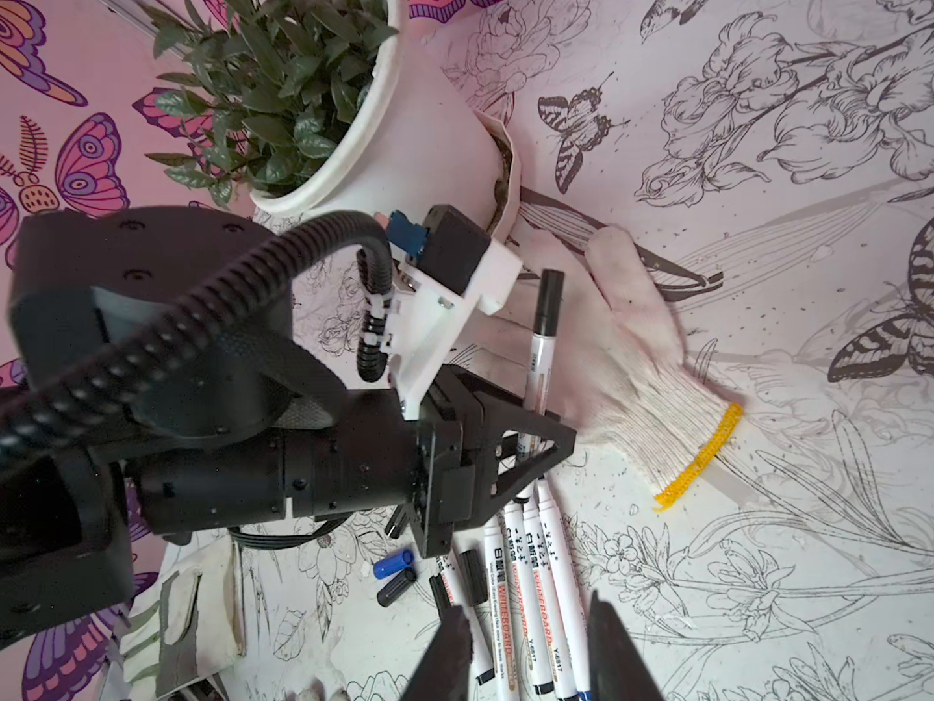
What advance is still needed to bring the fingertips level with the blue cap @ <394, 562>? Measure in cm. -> ~19.1 cm.
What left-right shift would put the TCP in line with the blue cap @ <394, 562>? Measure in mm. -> Left by 108 mm.
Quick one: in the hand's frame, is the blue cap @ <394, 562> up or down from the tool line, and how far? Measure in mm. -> Down by 190 mm.
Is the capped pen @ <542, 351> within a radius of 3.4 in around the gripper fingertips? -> No.
